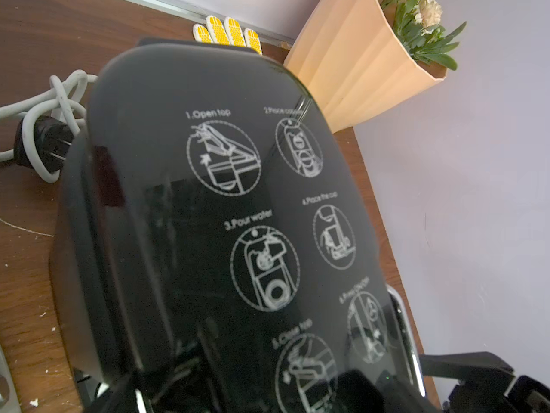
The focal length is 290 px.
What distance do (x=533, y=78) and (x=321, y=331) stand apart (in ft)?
1.689

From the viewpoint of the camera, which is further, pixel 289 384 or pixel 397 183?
pixel 397 183

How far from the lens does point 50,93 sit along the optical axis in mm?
243

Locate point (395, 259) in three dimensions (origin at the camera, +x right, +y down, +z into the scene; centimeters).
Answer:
(22.9, 9.7, 57.1)

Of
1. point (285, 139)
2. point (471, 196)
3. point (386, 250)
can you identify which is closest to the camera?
point (285, 139)

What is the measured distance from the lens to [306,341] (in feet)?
0.250

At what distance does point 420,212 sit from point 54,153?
53.9cm

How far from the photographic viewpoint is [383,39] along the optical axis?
0.351 metres

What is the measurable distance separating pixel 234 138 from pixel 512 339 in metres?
0.557

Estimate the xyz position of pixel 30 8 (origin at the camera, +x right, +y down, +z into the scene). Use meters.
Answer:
(-0.252, -0.190, 0.283)

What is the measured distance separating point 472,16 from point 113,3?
0.505m

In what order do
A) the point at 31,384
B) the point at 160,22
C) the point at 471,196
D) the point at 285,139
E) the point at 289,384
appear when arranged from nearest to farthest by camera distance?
the point at 289,384, the point at 285,139, the point at 31,384, the point at 160,22, the point at 471,196

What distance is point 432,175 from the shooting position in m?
0.518

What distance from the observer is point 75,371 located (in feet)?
0.722

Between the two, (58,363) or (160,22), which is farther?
(160,22)

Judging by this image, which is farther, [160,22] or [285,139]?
[160,22]

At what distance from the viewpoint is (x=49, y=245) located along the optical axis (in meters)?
0.236

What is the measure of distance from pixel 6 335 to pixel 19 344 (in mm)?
11

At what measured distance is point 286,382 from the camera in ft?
0.228

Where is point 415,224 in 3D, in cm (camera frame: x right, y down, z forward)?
(25.2, 3.2, 54.3)

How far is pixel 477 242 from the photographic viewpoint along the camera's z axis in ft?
1.570

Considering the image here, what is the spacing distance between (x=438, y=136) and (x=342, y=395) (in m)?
0.522

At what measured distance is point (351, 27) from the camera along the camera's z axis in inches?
14.25
